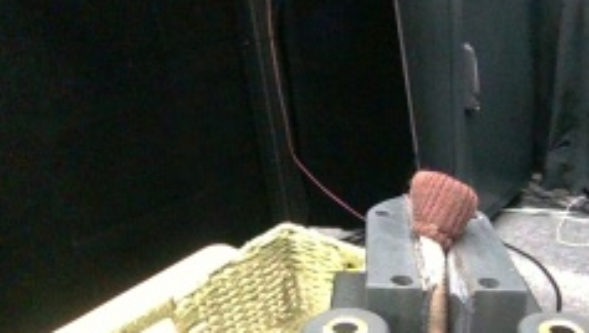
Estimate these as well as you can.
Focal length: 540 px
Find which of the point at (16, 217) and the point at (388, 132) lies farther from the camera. The point at (388, 132).
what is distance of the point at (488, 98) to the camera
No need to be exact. 1.6 meters.
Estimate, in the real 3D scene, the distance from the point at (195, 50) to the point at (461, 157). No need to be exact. 0.8 meters.
